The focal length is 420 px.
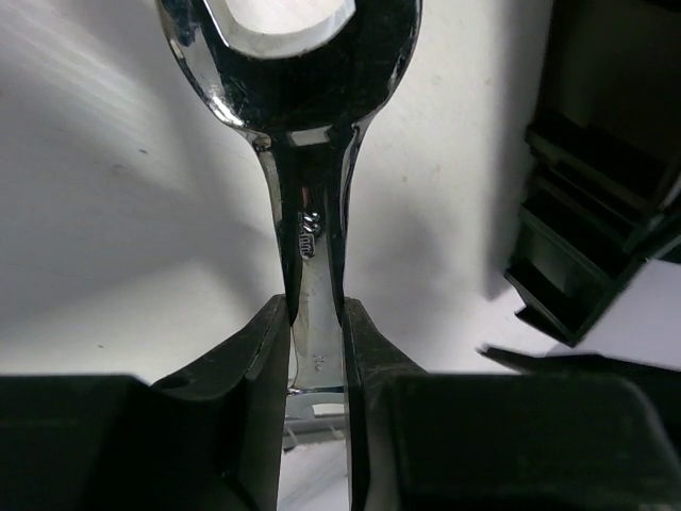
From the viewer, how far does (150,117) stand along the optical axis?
119 millimetres

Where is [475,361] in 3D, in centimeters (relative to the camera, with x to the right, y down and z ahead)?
(17.1, 12.2, 49.9)

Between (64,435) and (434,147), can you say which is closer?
(64,435)

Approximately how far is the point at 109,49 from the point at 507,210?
0.798ft

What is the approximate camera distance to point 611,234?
20.7 cm

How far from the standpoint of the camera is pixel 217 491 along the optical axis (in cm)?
6.8

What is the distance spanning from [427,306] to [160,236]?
21.5 centimetres

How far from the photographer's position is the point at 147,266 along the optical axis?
6.04 inches

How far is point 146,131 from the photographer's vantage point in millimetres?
121

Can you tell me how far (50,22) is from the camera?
0.094 metres

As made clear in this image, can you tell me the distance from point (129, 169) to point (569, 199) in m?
0.214

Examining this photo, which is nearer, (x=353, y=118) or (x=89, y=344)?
(x=353, y=118)

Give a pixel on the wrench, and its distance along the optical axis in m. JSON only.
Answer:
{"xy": [303, 137], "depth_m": 0.089}

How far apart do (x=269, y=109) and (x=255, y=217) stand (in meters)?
0.084

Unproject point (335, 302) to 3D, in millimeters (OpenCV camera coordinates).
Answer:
(1, 15, 142)

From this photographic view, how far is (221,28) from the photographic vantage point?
0.247 feet

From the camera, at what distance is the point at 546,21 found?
17.6 cm

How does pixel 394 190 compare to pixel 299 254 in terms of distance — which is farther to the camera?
pixel 394 190
